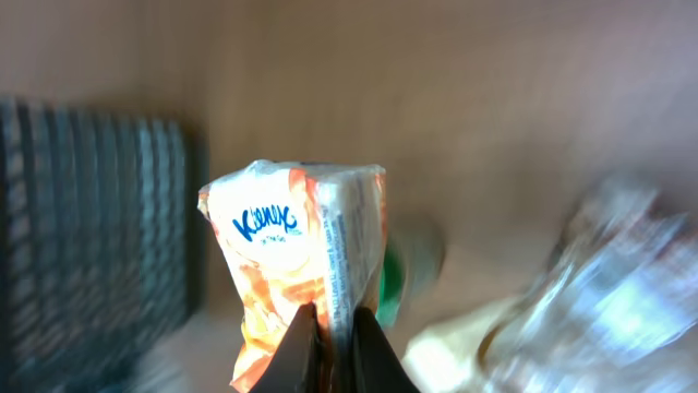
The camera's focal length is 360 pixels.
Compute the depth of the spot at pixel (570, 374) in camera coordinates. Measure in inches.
Close to 8.9 inches.
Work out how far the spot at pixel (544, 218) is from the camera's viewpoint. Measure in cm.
Around 25.1 centimetres.
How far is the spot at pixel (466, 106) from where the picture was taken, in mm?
Close to 285 millimetres.
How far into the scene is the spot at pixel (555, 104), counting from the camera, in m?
Maybe 0.243 metres.
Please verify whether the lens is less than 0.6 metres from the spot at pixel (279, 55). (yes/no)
yes
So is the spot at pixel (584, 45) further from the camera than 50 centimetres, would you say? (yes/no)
no
